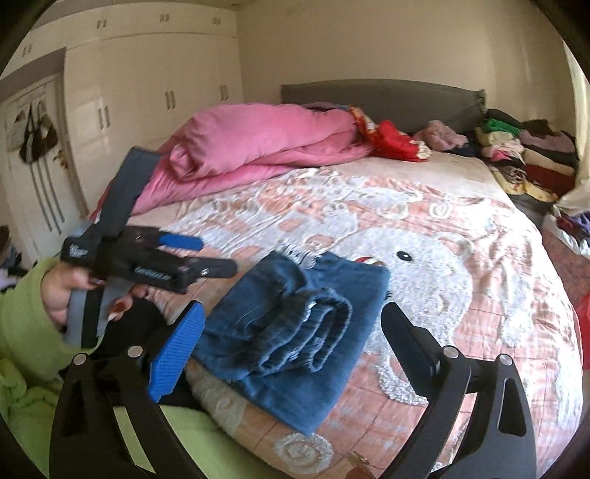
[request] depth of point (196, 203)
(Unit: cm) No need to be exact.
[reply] Maybe 69 cm.
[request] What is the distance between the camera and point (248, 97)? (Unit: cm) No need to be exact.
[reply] Maybe 257 cm.
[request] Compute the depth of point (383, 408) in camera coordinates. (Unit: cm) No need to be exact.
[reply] Estimated at 17 cm.
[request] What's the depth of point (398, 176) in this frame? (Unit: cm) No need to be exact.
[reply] It's about 78 cm away.
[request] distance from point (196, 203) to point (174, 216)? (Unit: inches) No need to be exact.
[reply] They're about 4 in apart.
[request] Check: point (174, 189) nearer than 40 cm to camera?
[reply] no
